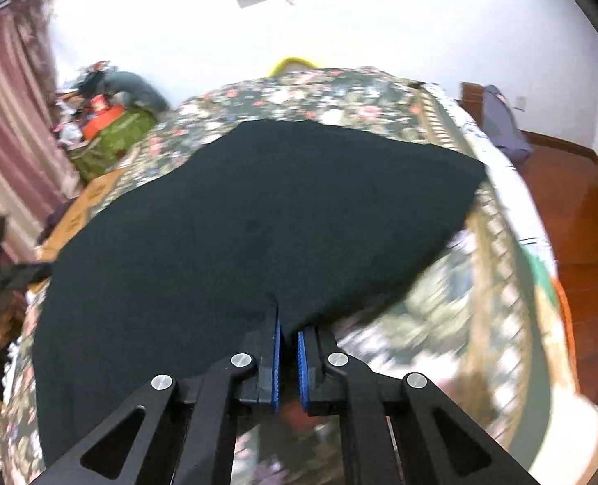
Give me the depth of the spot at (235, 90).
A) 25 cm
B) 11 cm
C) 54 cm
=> C
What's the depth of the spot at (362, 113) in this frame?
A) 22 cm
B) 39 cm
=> B
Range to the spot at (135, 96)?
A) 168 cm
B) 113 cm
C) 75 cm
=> B
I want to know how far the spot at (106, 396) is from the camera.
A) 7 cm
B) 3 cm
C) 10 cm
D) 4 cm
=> C
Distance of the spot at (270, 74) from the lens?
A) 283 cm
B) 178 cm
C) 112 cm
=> C
